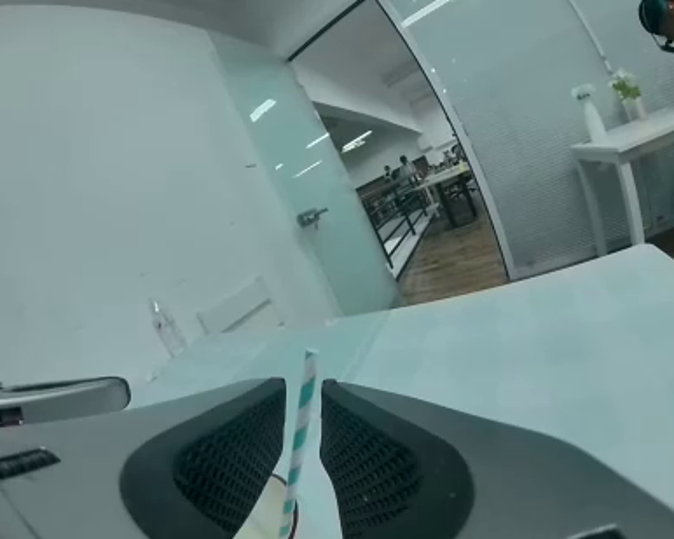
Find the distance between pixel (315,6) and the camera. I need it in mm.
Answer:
1484 millimeters.
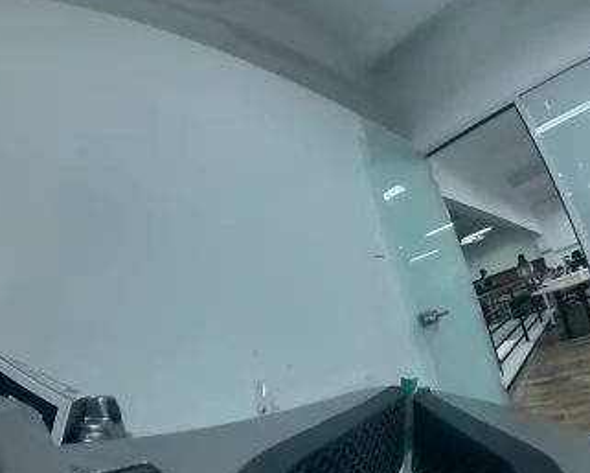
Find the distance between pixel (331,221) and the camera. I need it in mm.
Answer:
1361 millimeters.
